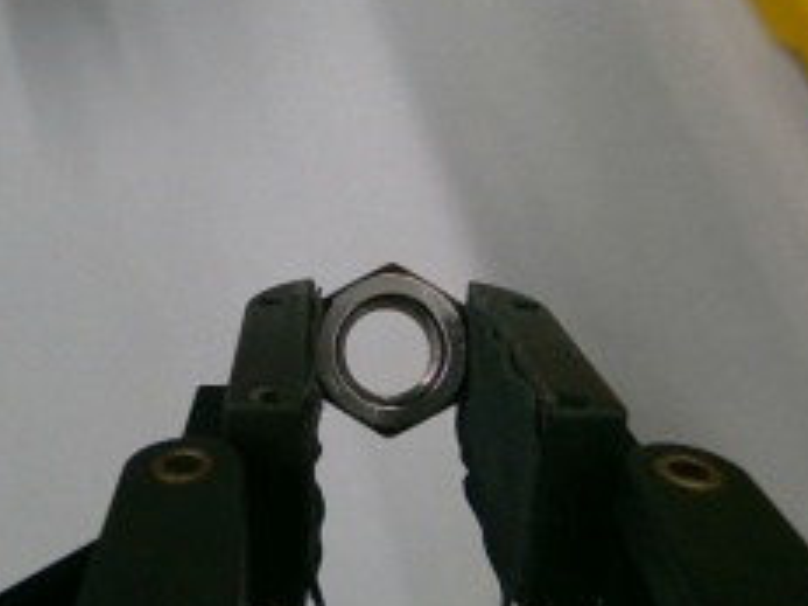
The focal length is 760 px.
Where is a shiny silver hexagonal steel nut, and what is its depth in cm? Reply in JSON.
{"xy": [390, 292], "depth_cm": 9.5}
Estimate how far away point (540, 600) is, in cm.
7.6
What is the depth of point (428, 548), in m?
0.23
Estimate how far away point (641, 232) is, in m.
0.24
